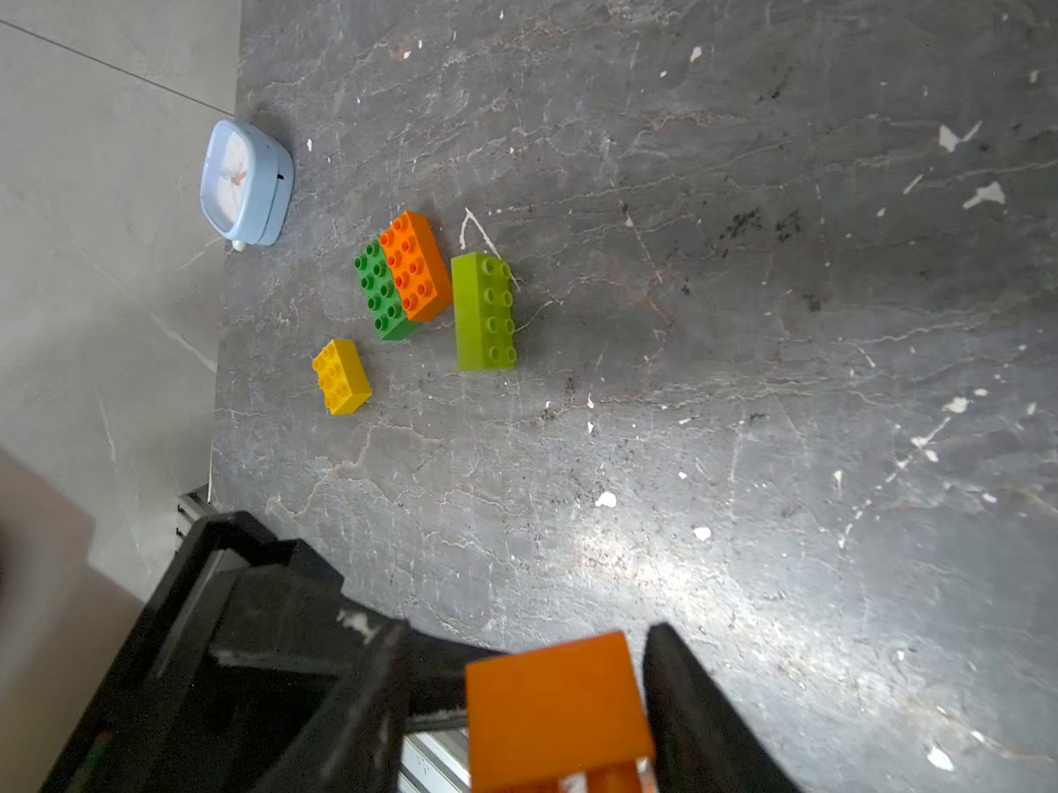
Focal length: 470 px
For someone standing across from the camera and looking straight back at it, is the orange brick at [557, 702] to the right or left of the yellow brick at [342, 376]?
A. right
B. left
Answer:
B
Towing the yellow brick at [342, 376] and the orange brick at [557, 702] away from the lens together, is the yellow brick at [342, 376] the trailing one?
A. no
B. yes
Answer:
A
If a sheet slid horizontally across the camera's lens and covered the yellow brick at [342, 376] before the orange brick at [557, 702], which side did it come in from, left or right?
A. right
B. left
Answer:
B
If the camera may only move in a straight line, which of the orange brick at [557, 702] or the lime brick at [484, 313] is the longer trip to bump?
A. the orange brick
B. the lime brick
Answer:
B
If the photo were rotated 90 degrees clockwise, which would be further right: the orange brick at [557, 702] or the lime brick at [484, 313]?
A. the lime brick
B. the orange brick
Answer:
A
